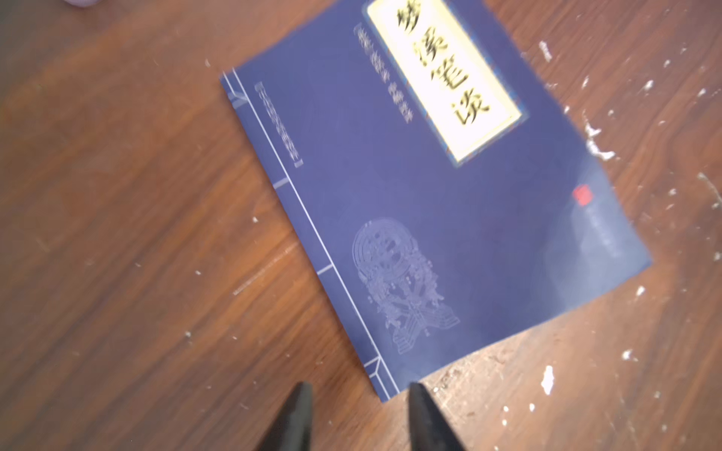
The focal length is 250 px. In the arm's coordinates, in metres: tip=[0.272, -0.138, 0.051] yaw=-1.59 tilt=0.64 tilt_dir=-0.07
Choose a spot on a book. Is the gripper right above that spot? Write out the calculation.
Book: pixel (440, 182)
Spot straight below the gripper: (358, 354)
Offset right in the image: about 0.042 m
Offset up in the image: about 0.083 m
Image right, in the arm's axes = (cos(yaw), sin(yaw)) = (cos(-1.59), sin(-1.59)) = (-0.019, -1.000)
Image up, in the arm's axes = (-sin(yaw), cos(yaw)) = (1.000, -0.019)
Move = offset right * image right + offset up * image up = 0.042 * (-0.019, -1.000) + 0.083 * (1.000, -0.019) = (0.082, -0.044) m
Goal = tip + move = (0.272, -0.138) + (0.082, -0.044) = (0.354, -0.182) m
Length of the move = sqrt(0.082^2 + (-0.044)^2) = 0.093 m
Lined up (within 0.02 m)? 0.093 >= 0.02, so no
